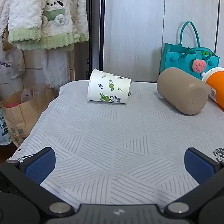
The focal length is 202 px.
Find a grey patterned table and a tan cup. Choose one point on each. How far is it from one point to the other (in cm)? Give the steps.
Grey patterned table: pixel (115, 140), depth ≈ 29.4 cm
Tan cup: pixel (183, 95), depth ≈ 36.1 cm
Difference in the image plane ≈ 14.3 cm
Depth difference = 36.1 - 29.4 = 6.7 cm
Total distance = √(difference in the image plane² + depth difference²) = √(14.3² + 6.7²) = 15.8 cm
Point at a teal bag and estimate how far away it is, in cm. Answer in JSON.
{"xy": [190, 56], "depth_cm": 90.4}
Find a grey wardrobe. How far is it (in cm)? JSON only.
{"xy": [169, 2], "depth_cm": 98.6}
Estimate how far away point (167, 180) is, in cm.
21.5
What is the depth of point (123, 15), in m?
1.010
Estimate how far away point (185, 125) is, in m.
0.343
